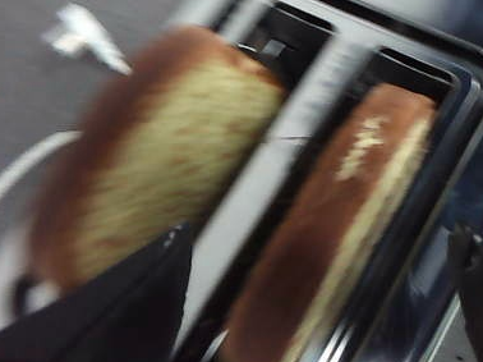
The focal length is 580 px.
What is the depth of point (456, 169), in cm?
20.8
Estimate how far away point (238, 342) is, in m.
0.167
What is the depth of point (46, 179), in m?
0.200
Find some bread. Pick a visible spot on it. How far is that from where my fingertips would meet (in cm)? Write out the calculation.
Where the fingertips would meet: pixel (321, 240), depth: about 13.3 cm
Bread: pixel (152, 155), depth: about 20.6 cm
Forward = object depth - fingertip depth = 20.6 - 13.3 = 7.3 cm
Right of the fingertips: about -6.0 cm
Down from the fingertips: about -1.6 cm
Distance = sqrt(forward^2 + right^2 + down^2) = sqrt(7.3^2 + (-6.0)^2 + (-1.6)^2) = 9.6 cm
